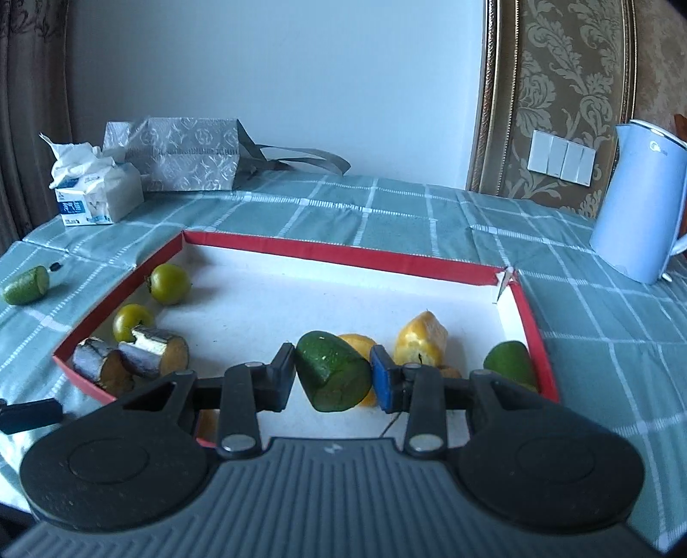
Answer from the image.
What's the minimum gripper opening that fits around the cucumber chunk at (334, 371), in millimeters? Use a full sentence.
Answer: Edge to edge, the cucumber chunk at (334, 371) spans 27 millimeters.
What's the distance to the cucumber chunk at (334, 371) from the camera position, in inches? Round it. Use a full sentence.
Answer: The cucumber chunk at (334, 371) is at a depth of 5 inches.
